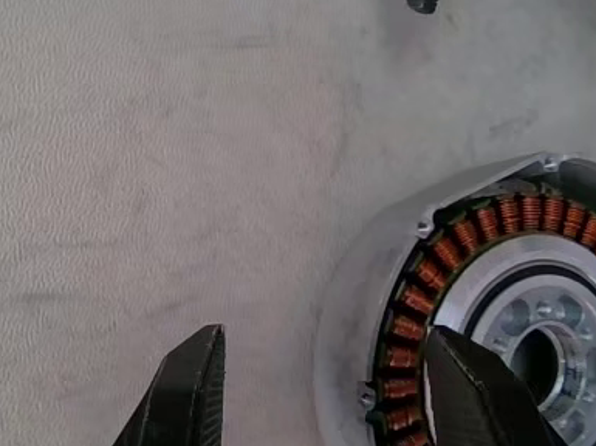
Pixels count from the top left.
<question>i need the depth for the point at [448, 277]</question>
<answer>125 mm.</answer>
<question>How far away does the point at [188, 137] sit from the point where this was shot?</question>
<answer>128 mm.</answer>
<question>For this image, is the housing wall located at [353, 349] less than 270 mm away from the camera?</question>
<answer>Yes.</answer>
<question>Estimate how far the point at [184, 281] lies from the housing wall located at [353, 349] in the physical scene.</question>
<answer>37 mm.</answer>
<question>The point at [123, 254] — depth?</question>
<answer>120 mm.</answer>
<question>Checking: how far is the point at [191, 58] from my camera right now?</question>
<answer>130 mm.</answer>
